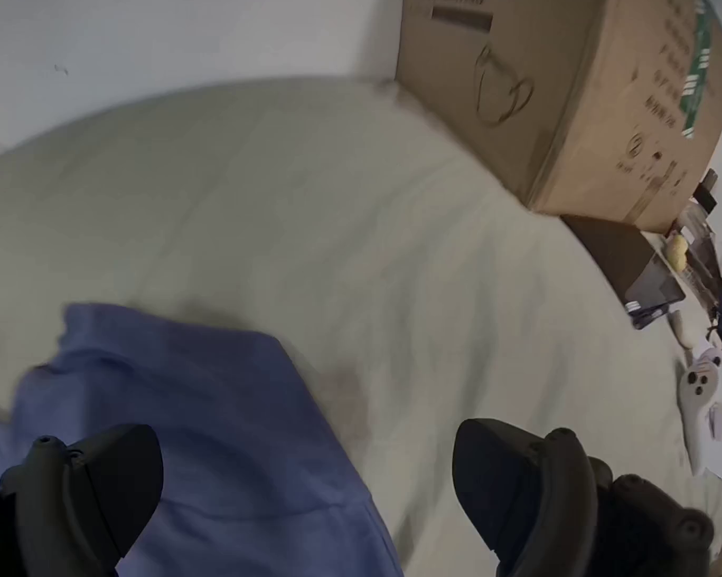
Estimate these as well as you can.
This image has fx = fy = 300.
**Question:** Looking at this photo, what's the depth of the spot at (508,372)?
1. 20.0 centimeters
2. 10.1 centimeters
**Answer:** 1

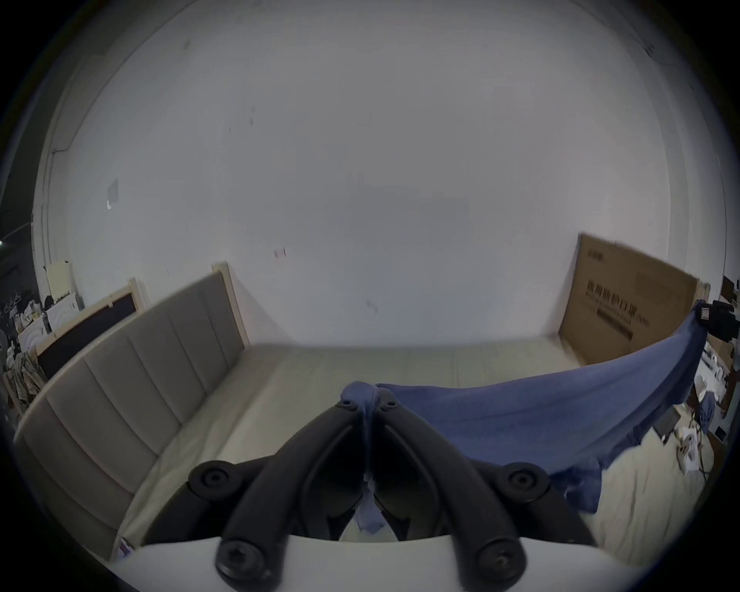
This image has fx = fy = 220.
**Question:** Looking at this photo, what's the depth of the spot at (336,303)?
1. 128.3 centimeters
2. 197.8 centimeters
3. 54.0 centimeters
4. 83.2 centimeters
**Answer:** 4

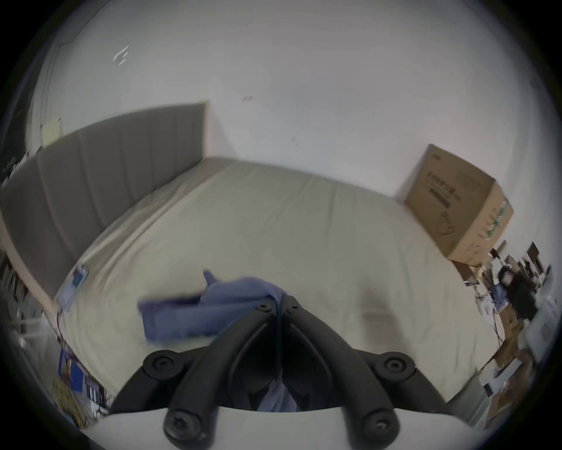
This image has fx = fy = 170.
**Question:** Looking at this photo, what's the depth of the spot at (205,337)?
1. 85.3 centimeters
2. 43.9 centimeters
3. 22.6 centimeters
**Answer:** 3

